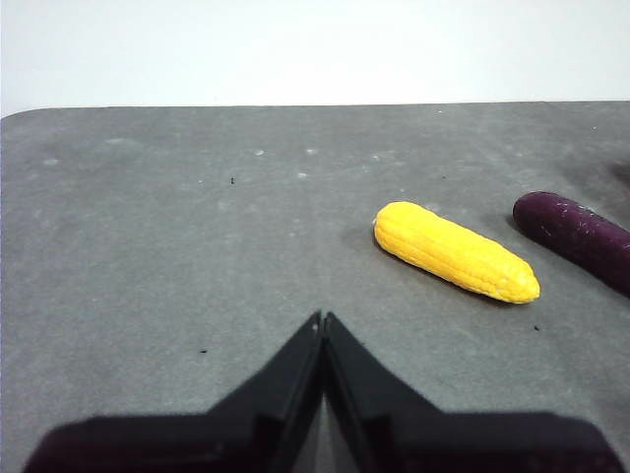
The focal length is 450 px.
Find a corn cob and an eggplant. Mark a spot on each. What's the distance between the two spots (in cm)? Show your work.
Corn cob: at (455, 251), depth ≈ 32.4 cm
Eggplant: at (576, 236), depth ≈ 35.8 cm
Offset in the image plane ≈ 10.7 cm
Depth offset = 35.8 - 32.4 = 3.4 cm
Straight-line distance = √(offset in the image plane² + depth offset²) = √(10.7² + 3.4²) = 11.2 cm
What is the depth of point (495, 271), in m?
0.31
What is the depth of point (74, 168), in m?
0.50
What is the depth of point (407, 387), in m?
0.09
